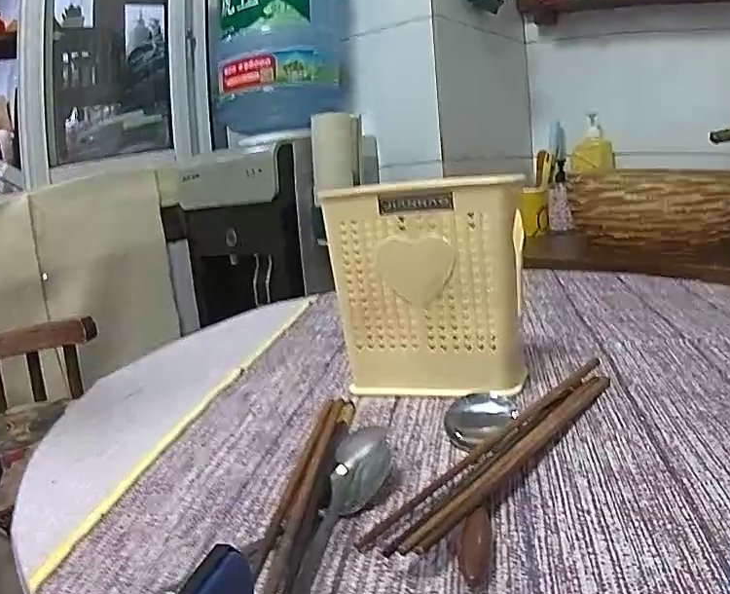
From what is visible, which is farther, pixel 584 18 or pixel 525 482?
pixel 584 18

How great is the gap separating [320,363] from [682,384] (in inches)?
12.43

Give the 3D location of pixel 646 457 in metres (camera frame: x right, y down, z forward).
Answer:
(0.156, 0.088, 0.300)

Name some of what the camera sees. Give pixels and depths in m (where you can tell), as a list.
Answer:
- water dispenser (242, 216)
- cream perforated utensil holder (427, 289): 0.417 m

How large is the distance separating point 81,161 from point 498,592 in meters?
1.21

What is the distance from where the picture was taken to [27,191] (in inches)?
39.66

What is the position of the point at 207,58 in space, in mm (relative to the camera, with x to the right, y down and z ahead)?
(-388, -560, 1307)

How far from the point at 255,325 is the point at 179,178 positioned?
0.63 meters

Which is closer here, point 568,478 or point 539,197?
point 568,478

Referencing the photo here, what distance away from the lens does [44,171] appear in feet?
3.43

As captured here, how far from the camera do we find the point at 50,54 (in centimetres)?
104.6

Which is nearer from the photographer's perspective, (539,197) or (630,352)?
(630,352)

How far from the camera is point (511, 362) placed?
41.4 centimetres

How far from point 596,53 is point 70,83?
3.886 ft

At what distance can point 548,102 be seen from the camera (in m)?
1.38

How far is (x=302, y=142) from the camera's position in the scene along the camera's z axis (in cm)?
106.7

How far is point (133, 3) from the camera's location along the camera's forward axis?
1.22 meters

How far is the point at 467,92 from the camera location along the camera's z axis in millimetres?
1200
